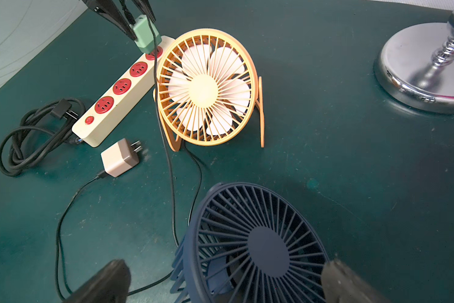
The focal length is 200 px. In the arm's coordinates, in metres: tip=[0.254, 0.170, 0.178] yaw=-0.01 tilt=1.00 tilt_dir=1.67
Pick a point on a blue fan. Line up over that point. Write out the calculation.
Blue fan: at (250, 258)
Where the gripper would land: (235, 277)
Error right in the image ≈ 0.011 m
Error up in the image ≈ 0.012 m
Image right, in the arm's axes = (cos(yaw), sin(yaw)) = (cos(-0.01), sin(-0.01)) = (1.000, -0.010)
Image up, in the arm's axes = (-sin(yaw), cos(yaw)) = (0.010, 1.000)
Move = error right × image right + error up × image up = 0.011 × (1.000, -0.010) + 0.012 × (0.010, 1.000) = (0.011, 0.012) m
Goal = tip + move = (0.254, 0.170) + (0.011, 0.012) = (0.265, 0.182) m
Length of the move = √(0.011² + 0.012²) = 0.016 m
Already lined up (within 0.02 m)? 0.016 < 0.02, so yes
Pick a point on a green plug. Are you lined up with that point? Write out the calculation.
Green plug: at (145, 41)
Where the gripper would land: (235, 277)
Error right in the image ≈ -0.155 m
Error up in the image ≈ 0.348 m
Image right, in the arm's axes = (cos(yaw), sin(yaw)) = (cos(-0.01), sin(-0.01)) = (1.000, -0.010)
Image up, in the arm's axes = (-sin(yaw), cos(yaw)) = (0.010, 1.000)
Move = error right × image right + error up × image up = -0.155 × (1.000, -0.010) + 0.348 × (0.010, 1.000) = (-0.152, 0.350) m
Goal = tip + move = (0.254, 0.170) + (-0.152, 0.350) = (0.102, 0.520) m
Length of the move = √((-0.152)² + 0.350²) = 0.382 m
Lined up (within 0.02 m)? 0.382 ≥ 0.02, so no
